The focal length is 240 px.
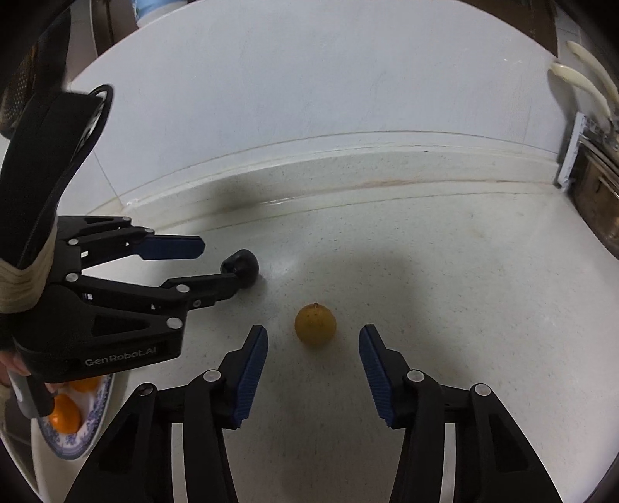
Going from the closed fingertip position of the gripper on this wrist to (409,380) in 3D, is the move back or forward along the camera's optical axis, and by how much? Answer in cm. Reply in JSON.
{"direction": "back", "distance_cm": 5.7}

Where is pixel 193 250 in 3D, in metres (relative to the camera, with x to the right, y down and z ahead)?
(-0.092, -0.013, 0.168)

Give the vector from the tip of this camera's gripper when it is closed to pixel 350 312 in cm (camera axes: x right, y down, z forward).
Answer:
(2.5, -0.5, 3.2)

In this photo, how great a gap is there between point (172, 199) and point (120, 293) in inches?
7.68

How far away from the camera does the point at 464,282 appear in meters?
0.163

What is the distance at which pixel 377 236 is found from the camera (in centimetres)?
20.6

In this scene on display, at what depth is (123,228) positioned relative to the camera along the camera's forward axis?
123 mm

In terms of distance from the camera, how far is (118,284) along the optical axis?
8.3 centimetres

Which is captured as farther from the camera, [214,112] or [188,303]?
[214,112]

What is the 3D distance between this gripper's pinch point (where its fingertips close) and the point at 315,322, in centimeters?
0.7

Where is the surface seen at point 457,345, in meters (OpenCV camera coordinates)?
(0.097, 0.053, 0.133)

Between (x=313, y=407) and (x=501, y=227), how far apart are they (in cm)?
25.0

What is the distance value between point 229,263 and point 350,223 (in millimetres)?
117

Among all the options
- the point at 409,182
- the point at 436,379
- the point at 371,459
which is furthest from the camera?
the point at 409,182

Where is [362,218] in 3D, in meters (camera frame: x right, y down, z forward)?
(0.048, -0.046, 0.224)

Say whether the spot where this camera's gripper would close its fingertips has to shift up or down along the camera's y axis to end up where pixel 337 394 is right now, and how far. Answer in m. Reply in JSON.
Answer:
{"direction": "down", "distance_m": 0.039}

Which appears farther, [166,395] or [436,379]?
[436,379]

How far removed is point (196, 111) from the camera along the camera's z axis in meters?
0.179

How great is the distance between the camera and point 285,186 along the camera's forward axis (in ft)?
0.809

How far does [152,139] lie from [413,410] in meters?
0.304

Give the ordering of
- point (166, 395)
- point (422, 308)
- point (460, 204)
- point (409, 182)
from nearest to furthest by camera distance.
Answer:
point (166, 395) < point (422, 308) < point (460, 204) < point (409, 182)

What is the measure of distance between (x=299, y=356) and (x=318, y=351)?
1.3 centimetres

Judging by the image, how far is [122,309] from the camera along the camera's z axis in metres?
0.083

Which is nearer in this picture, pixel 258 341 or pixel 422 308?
pixel 258 341

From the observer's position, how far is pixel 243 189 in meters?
0.242

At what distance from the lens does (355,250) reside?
0.652ft

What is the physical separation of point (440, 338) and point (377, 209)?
5.62 inches
